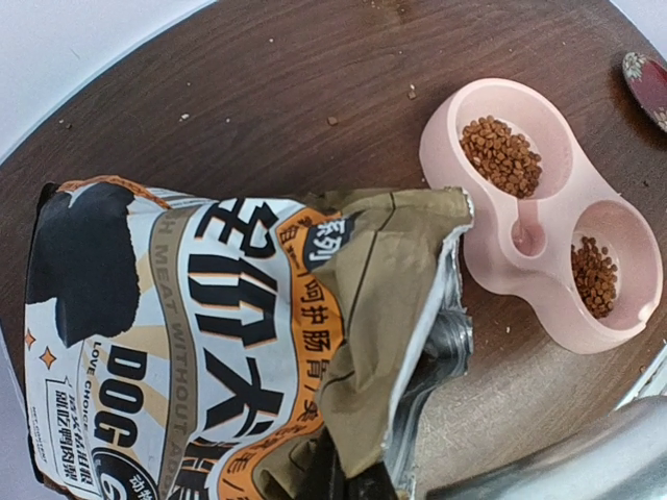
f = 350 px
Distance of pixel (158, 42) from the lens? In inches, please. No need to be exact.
around 15 in
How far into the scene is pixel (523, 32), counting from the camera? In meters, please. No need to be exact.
around 0.37 m
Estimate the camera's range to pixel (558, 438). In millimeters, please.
around 272 mm
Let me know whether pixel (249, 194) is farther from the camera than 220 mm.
yes
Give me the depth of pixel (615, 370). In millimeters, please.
around 283 mm
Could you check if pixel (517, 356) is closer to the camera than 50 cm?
yes
